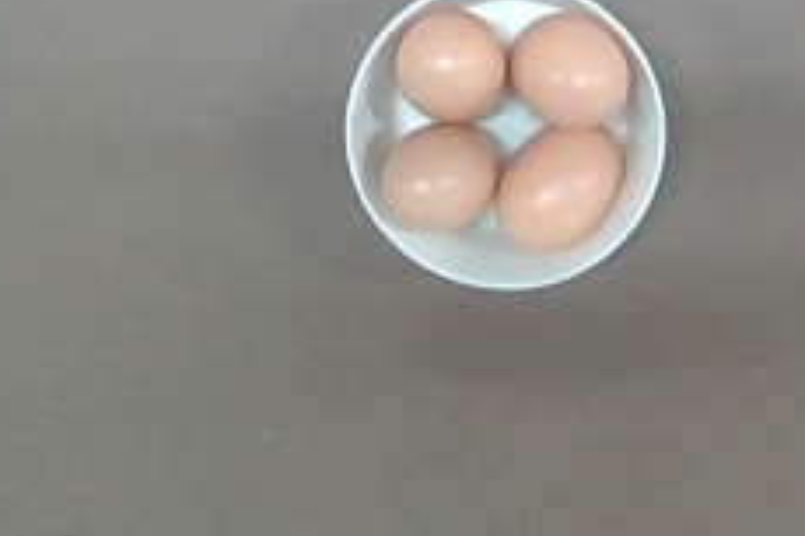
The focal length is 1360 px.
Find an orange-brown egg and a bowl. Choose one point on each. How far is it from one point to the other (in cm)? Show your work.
Orange-brown egg: at (442, 173), depth ~ 50.3 cm
Bowl: at (481, 260), depth ~ 52.1 cm
Offset across the image ~ 3.7 cm
Depth offset = 52.1 - 50.3 = 1.8 cm
Total distance = sqrt(offset across the image**2 + depth offset**2) = sqrt(3.7**2 + 1.8**2) = 4.1 cm
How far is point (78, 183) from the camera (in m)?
0.56
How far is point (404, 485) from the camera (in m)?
0.58
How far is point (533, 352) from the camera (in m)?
0.57
